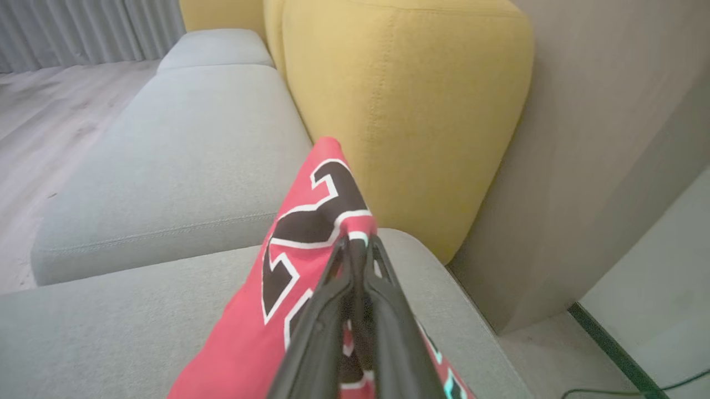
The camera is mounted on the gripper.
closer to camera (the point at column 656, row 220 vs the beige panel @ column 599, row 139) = beige panel @ column 599, row 139
